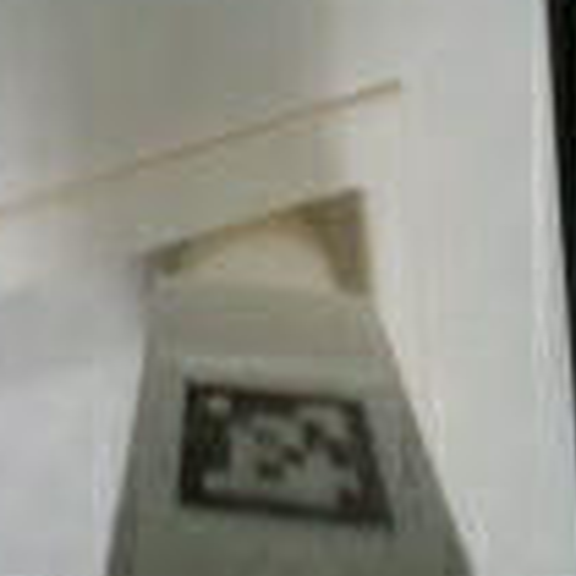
The camera sees the surface at x=441, y=106 at a depth of 4.8 inches.
The camera sees the surface at x=518, y=419 at a depth of 5.1 inches.
The camera sees the surface at x=452, y=167 at a depth of 4.9 inches.
The camera sees the surface at x=556, y=35 at a depth of 5.9 inches.
The camera sees the surface at x=512, y=556 at a depth of 5.2 inches.
The camera sees the surface at x=68, y=233 at a depth of 4.8 inches.
The camera is separated from the surface at x=85, y=534 by 6.1 inches.
